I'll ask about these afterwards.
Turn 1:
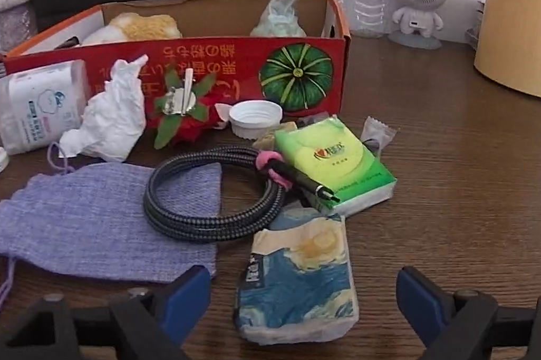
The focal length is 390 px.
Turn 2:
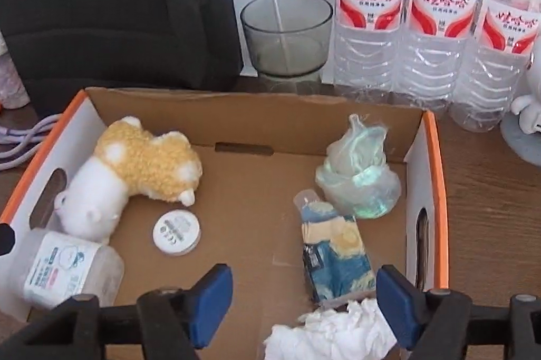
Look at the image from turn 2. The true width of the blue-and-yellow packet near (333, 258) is 2 inches.
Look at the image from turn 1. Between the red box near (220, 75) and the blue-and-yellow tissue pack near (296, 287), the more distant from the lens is the red box.
